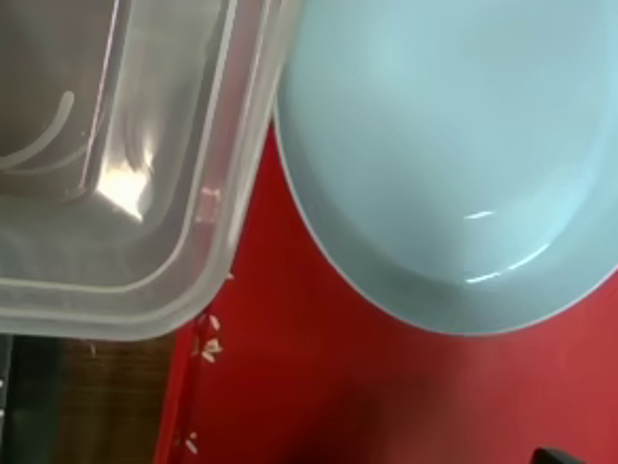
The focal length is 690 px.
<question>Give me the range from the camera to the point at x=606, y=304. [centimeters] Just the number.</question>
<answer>32.6</answer>
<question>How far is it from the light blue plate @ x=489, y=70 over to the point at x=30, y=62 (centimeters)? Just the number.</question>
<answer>16.9</answer>
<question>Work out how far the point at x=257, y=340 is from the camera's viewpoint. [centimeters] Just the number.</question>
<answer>25.2</answer>
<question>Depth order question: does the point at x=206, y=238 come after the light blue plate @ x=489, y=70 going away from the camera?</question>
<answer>no</answer>
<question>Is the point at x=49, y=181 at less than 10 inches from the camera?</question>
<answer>yes</answer>
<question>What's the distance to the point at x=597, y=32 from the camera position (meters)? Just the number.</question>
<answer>0.292</answer>
